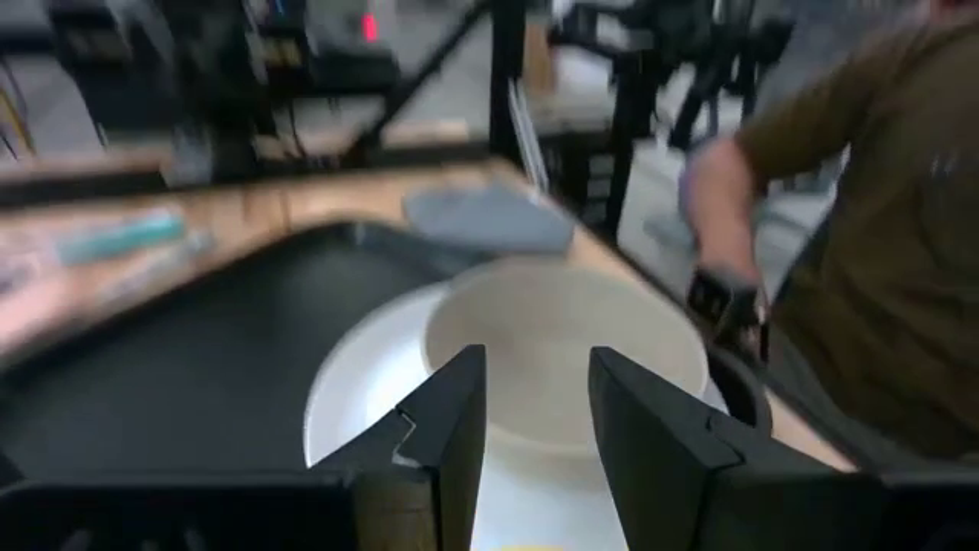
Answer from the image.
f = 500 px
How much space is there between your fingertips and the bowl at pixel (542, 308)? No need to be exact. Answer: 27 centimeters
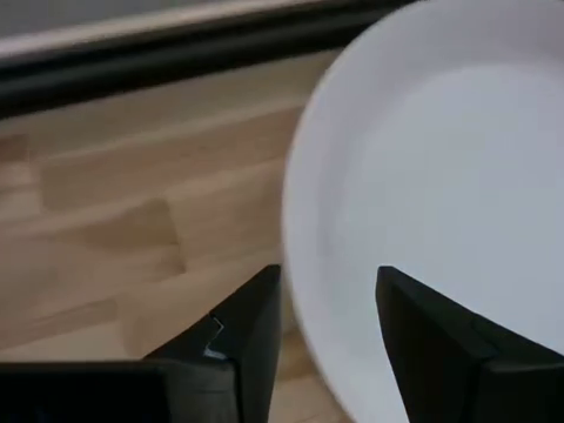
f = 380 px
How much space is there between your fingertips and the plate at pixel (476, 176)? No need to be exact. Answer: 15 centimeters
